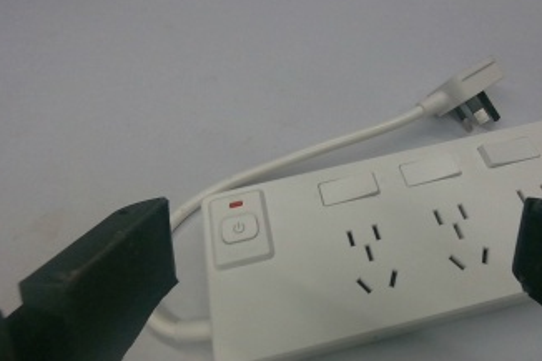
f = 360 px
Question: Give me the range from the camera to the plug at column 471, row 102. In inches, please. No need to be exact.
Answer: about 9 inches

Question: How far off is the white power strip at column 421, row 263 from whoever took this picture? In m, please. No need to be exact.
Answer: about 0.17 metres

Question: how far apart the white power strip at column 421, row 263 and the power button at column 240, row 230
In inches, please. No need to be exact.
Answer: about 3 inches

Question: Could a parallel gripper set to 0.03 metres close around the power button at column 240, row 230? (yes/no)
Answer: yes

